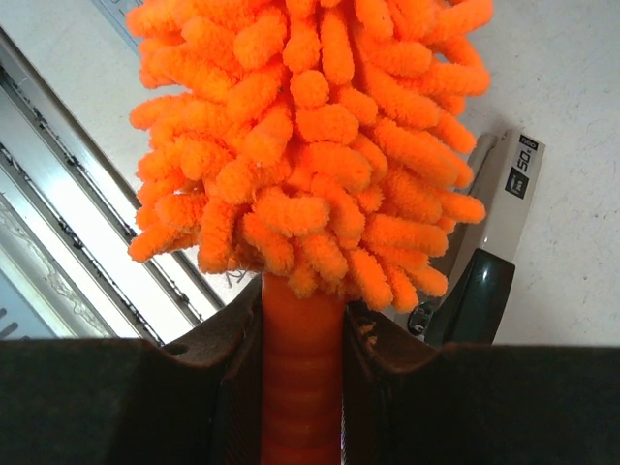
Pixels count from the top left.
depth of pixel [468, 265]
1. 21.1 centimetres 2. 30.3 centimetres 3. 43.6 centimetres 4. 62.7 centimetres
1. 21.1 centimetres

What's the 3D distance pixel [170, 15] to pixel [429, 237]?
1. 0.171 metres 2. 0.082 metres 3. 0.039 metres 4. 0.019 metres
2. 0.082 metres

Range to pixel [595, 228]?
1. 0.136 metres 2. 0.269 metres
2. 0.269 metres

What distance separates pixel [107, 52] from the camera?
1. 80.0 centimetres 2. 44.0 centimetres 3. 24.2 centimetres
3. 24.2 centimetres

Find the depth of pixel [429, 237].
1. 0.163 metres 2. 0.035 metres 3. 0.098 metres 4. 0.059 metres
3. 0.098 metres

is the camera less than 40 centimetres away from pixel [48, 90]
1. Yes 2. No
1. Yes

